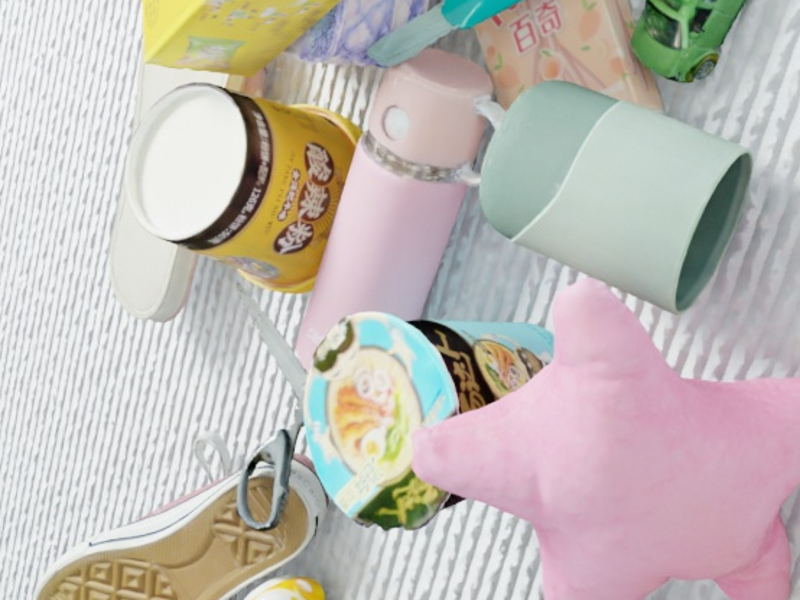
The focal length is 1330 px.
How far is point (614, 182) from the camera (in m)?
0.589
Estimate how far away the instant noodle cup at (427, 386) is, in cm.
68.7
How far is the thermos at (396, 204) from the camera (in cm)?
73.7
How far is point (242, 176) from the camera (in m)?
0.733
